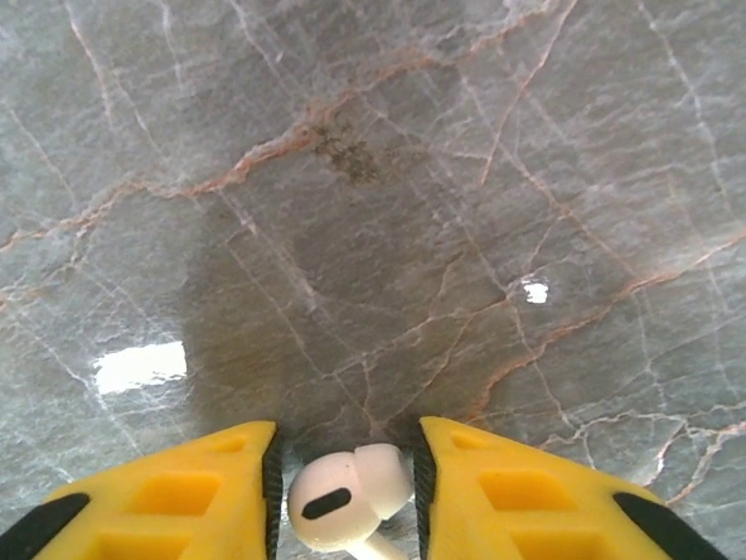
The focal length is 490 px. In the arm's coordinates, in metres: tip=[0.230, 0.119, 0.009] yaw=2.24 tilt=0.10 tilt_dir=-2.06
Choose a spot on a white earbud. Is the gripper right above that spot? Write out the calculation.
White earbud: at (344, 493)
Going straight down, the gripper lands at: (349, 438)
Gap right in the picture ≈ -0.001 m
Gap up in the picture ≈ -0.002 m
Picture right, in the arm's axes = (cos(yaw), sin(yaw)) = (cos(2.24), sin(2.24)) = (-0.620, 0.784)
Picture up, in the arm's axes = (-sin(yaw), cos(yaw)) = (-0.784, -0.620)
Move = gap right · picture right + gap up · picture up = -0.001 · (-0.620, 0.784) + (-0.002) · (-0.784, -0.620) = (0.002, 0.000) m
Target = tip + move = (0.230, 0.119) + (0.002, 0.000) = (0.232, 0.119) m
Distance to move = √(0.002² + 0.000²) = 0.002 m
Lined up (within 0.02 m)? 0.002 < 0.02, so yes
